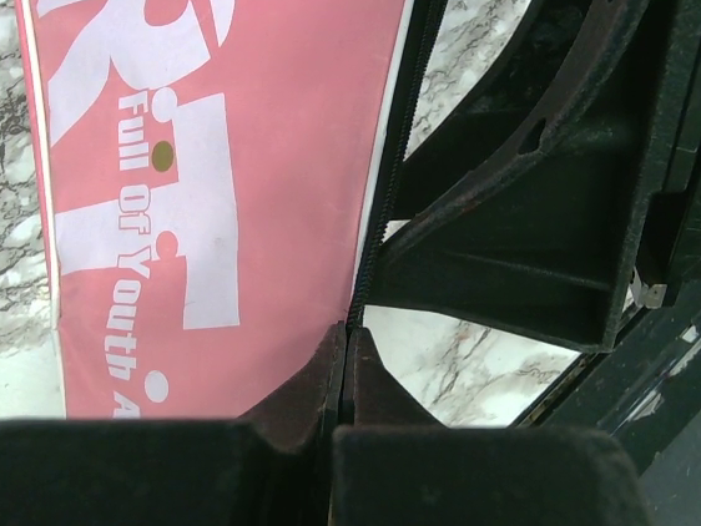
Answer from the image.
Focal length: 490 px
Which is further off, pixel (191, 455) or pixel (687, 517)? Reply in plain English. I'd go with pixel (687, 517).
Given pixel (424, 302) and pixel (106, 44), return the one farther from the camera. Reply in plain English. Pixel (106, 44) is further away.
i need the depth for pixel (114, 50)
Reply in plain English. The camera is 7.9 inches from pixel (114, 50).
